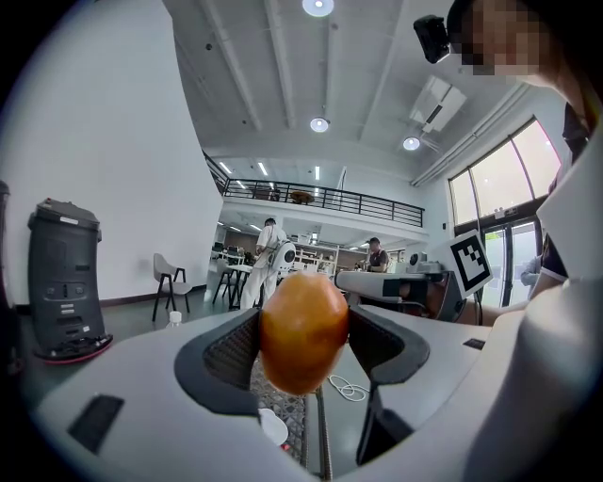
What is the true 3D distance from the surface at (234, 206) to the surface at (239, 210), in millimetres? 276 mm
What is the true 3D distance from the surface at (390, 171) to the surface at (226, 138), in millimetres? 7044 mm
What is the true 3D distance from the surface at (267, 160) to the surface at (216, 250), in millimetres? 5660 mm
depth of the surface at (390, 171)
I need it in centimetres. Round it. 460 cm
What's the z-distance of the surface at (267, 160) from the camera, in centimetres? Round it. 628 cm
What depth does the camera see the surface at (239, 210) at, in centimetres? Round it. 473 cm
